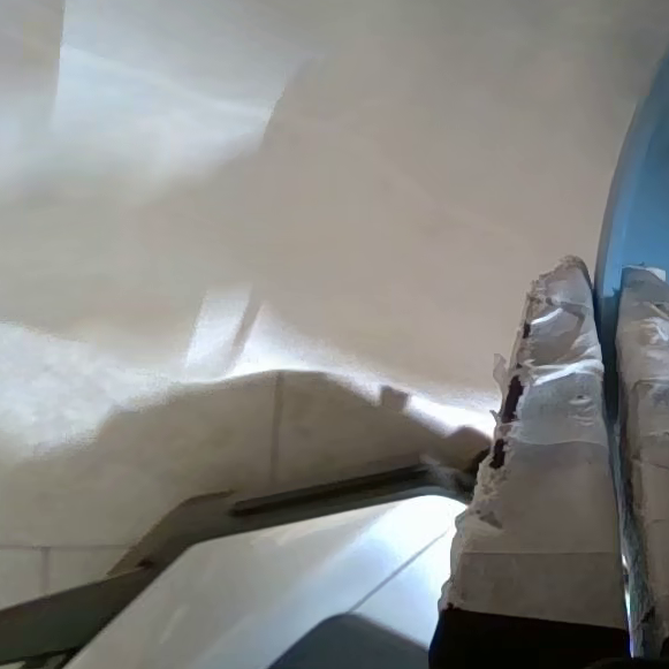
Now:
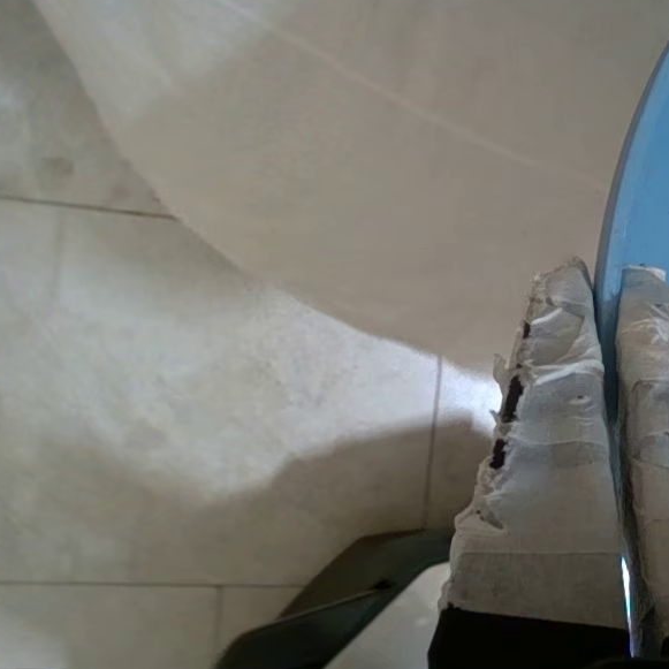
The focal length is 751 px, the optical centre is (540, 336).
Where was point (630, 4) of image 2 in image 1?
out of view
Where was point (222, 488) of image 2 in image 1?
[40, 443]
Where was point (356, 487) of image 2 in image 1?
[193, 442]
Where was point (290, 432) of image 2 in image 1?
[115, 382]
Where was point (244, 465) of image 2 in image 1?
[63, 418]
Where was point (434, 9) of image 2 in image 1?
out of view
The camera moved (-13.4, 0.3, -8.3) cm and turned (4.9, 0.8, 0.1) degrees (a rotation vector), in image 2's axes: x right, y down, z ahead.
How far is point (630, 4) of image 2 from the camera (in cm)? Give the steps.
Match in image 1: out of view, so can't triangulate
Depth ≈ 29.3 cm
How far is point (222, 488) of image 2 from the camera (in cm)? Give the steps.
Match in image 1: (40, 443)
Lens distortion: small
With the camera's turn undone = (40, 443) rotated by (-4.9, -0.8, -0.1) degrees = (17, 512)
Disparity in x = 17 - 222 = -205 px
Pixels from centre = 17 - 540 = -523 px
Depth = (focal length * move right - pixels from centre * move ahead) / disparity = (751 * (-13.4) - (-523) * (-8.3)) / (-205) = (-10063.4 - 4340.9) / (-205) = -14404.3 / (-205) = 70.3 cm
